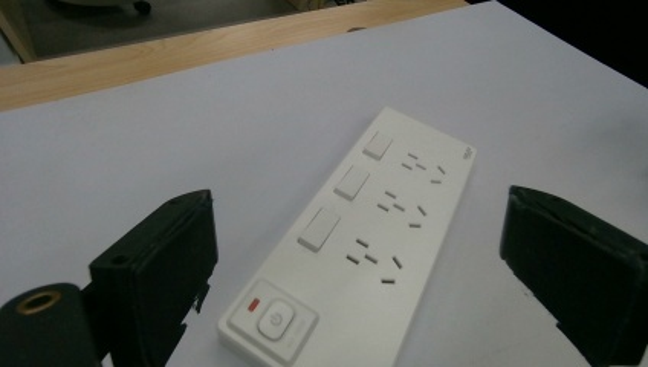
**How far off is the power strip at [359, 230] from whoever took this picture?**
20.5 cm or so.

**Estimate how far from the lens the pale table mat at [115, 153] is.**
That's 24.6 cm.

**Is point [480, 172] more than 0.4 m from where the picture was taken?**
No

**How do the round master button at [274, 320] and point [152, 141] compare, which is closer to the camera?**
The round master button at [274, 320] sits closer.

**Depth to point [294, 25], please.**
The camera is 42.8 cm from point [294, 25].

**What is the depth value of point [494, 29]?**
45.3 cm, roughly.

